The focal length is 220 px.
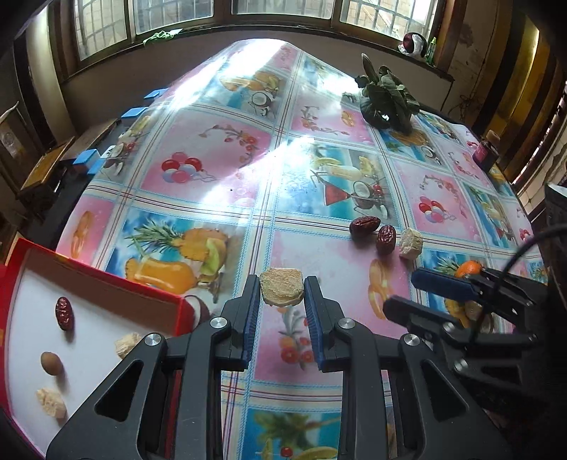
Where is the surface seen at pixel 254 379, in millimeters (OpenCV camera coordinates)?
(-18, 101, 124)

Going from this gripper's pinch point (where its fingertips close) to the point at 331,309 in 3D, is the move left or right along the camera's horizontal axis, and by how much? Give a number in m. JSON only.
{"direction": "right", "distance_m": 0.023}

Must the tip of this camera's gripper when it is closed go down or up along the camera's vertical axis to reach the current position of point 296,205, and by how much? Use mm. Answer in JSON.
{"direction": "up", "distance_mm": 59}

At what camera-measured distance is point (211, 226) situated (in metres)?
0.189

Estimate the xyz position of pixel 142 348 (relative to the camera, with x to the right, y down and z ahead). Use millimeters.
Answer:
(-49, 42, 58)

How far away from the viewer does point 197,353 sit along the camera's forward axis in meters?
0.061

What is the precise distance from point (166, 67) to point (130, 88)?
0.303 meters

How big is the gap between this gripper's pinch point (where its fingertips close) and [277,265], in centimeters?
4.3

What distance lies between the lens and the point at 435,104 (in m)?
0.957

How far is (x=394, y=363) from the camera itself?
0.063 m

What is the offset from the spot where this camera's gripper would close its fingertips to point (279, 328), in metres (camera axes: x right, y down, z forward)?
(-0.001, 0.035, 0.015)

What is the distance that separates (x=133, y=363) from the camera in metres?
0.051

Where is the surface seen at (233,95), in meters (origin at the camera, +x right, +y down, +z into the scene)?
(-0.067, -0.192, 0.261)

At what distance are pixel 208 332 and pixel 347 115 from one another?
1.260 ft

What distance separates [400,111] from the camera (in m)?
0.303

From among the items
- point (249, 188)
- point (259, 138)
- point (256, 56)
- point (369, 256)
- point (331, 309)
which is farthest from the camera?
point (256, 56)

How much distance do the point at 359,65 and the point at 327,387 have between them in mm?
1300

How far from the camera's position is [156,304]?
0.138m

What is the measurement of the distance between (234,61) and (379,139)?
284 millimetres

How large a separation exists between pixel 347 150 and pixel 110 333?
326 millimetres

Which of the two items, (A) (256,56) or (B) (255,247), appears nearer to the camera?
(B) (255,247)

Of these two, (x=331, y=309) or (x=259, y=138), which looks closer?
(x=331, y=309)

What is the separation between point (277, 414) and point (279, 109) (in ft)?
1.147

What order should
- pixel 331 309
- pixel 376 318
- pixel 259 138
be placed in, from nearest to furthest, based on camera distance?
pixel 331 309 → pixel 376 318 → pixel 259 138

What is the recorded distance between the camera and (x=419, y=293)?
164 millimetres

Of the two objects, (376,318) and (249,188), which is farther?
(249,188)

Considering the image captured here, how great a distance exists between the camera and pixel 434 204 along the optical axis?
0.228 metres
